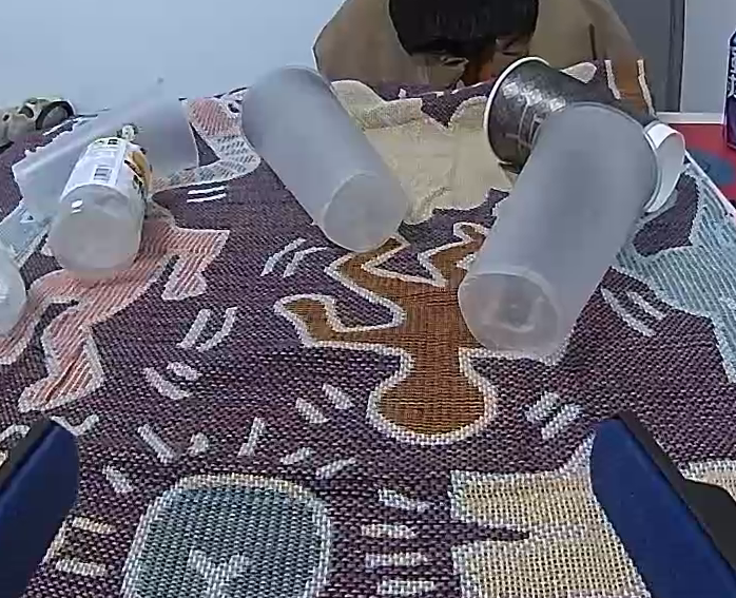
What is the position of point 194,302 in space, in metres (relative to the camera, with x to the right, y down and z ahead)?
(-0.105, 0.003, 0.383)

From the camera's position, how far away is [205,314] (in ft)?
1.215

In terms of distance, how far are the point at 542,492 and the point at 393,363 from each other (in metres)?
0.107

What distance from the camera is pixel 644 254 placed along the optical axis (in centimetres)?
38.1

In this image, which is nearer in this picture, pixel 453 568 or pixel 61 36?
pixel 453 568

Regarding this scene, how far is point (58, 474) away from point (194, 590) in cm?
14.2

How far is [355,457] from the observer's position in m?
0.271

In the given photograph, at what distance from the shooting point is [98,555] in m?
0.232

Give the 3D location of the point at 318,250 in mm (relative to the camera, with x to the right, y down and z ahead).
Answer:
(-32, -31, 421)

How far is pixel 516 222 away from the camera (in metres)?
0.320

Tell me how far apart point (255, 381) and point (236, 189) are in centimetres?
24.3

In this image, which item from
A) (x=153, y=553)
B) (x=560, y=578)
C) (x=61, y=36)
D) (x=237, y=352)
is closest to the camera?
(x=560, y=578)

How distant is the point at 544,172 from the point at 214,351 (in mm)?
205

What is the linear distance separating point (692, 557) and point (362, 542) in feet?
0.565

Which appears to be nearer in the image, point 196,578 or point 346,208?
point 196,578

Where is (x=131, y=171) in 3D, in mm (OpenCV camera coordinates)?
(-171, -90, 441)

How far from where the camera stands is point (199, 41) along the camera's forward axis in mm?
1784

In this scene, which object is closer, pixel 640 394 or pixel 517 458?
pixel 517 458

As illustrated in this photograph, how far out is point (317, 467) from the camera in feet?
0.879

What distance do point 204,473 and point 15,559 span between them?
0.188 m

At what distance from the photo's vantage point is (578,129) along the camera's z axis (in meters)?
0.366

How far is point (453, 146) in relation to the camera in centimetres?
54.8

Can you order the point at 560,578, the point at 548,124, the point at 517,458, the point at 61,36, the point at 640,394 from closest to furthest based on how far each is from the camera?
the point at 560,578, the point at 517,458, the point at 640,394, the point at 548,124, the point at 61,36
